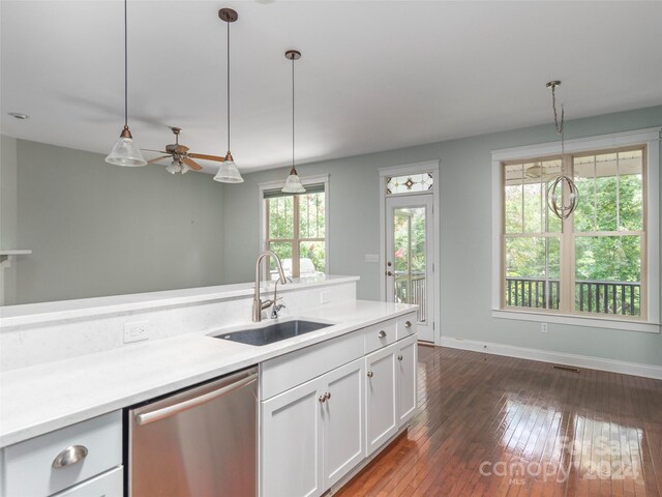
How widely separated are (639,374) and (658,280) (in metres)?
0.99

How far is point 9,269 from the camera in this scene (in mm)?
4812

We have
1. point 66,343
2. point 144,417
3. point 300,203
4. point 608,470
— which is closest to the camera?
point 144,417

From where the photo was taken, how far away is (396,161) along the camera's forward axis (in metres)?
5.50

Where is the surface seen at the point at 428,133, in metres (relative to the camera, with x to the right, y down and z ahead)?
(1.23, -1.46, 4.75)

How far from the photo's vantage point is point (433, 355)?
4656mm

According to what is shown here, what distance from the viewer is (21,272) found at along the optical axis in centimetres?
491

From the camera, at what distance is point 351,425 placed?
205cm

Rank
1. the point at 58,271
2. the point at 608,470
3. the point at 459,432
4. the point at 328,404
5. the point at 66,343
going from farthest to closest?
the point at 58,271 > the point at 459,432 > the point at 608,470 > the point at 328,404 > the point at 66,343

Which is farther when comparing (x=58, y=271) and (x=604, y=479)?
(x=58, y=271)

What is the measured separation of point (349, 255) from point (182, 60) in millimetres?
3749

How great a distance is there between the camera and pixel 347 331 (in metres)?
2.03

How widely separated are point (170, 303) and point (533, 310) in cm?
426

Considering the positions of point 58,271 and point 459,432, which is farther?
point 58,271

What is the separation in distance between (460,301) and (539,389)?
159cm

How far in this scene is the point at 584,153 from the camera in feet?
14.0

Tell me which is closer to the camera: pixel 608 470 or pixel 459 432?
pixel 608 470

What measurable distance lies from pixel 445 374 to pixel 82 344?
3420mm

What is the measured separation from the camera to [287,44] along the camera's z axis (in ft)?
8.69

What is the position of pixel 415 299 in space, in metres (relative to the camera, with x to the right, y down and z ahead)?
(1.21, 0.73, 5.39)

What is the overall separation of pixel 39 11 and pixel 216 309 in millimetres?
2115

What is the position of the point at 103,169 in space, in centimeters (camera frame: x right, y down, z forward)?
(-345, -120, 571)

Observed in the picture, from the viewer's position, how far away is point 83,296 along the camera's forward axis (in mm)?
5500
